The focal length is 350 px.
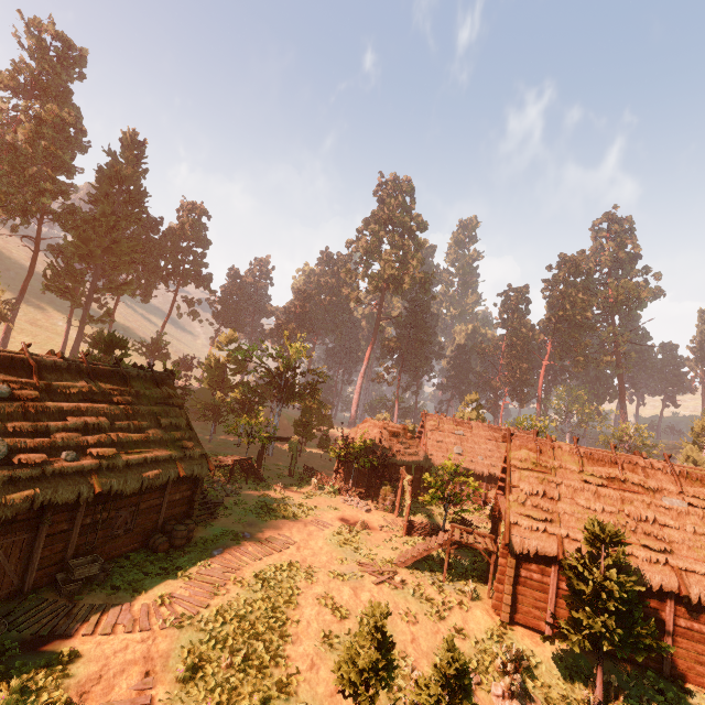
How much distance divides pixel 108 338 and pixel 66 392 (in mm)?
14120

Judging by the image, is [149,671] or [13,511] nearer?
[149,671]

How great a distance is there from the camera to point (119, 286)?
48.0 meters

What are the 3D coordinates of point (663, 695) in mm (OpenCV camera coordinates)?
(11256, 12411, 12750)

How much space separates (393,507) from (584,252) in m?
66.3

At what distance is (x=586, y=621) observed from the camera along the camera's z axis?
1164cm

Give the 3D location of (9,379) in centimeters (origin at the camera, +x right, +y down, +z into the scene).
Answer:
(-1266, 100, 1301)

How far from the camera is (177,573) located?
14.5 metres

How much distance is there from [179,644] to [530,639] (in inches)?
533

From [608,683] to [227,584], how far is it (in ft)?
49.2

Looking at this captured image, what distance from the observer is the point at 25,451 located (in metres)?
12.1

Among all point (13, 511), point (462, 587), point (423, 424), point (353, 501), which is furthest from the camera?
point (423, 424)

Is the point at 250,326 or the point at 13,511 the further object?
the point at 250,326

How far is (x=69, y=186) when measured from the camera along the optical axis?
50.9 m

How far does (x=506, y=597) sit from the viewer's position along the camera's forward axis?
602 inches

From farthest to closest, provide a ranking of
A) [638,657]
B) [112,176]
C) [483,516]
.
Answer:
1. [112,176]
2. [483,516]
3. [638,657]

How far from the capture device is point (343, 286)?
77438 mm

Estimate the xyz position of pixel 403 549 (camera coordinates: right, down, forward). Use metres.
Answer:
(3.03, 11.64, 20.86)

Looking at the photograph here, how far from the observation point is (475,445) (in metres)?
36.8

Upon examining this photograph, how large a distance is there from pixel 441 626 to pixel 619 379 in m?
72.7

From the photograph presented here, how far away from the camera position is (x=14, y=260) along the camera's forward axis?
237 ft

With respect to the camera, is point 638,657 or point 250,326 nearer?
point 638,657

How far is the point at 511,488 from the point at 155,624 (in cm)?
1577
